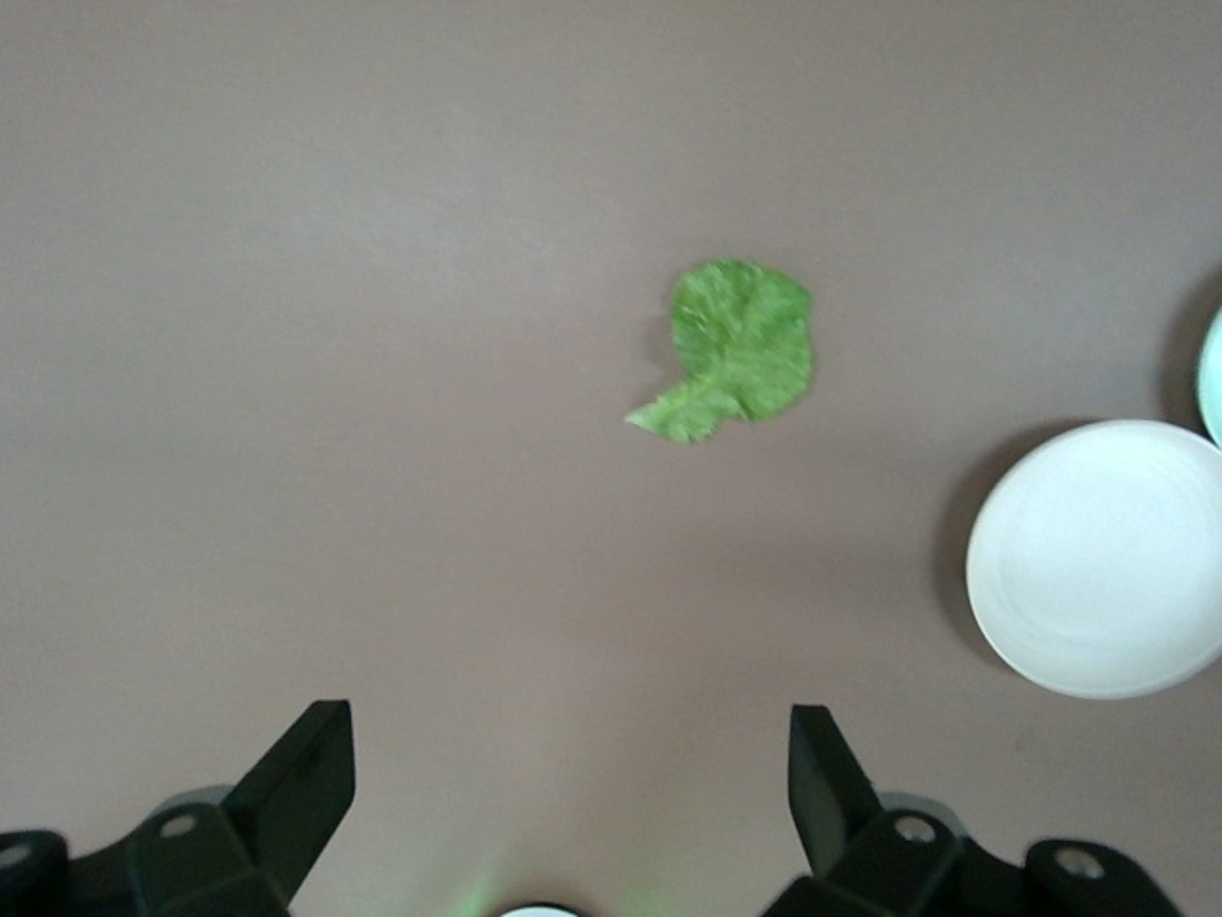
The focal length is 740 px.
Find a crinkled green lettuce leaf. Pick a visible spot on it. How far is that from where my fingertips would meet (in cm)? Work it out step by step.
Where the fingertips would meet: pixel (570, 746), depth ≈ 16.4 cm
Crinkled green lettuce leaf: pixel (739, 316), depth ≈ 58.6 cm
Forward = object depth - fingertip depth = 58.6 - 16.4 = 42.2 cm
Right of the fingertips ≈ 10.7 cm
Down from the fingertips ≈ -18.1 cm
Total distance = √(forward² + right² + down²) = √(42.2² + 10.7² + (-18.1)²) = 47.1 cm
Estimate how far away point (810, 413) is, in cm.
60.2
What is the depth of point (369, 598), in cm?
66.0
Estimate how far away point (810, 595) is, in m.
0.630
